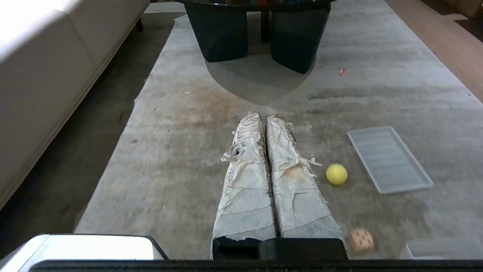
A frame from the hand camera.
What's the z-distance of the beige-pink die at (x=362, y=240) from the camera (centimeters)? 64.4 centimeters.
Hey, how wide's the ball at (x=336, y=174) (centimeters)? 6.7 centimeters.
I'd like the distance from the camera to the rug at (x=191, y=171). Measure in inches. 34.5 inches.
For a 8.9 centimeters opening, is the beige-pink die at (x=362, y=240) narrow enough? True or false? True.
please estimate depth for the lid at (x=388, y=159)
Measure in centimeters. 86.2 centimeters.
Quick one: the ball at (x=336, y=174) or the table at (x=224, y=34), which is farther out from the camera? The table.
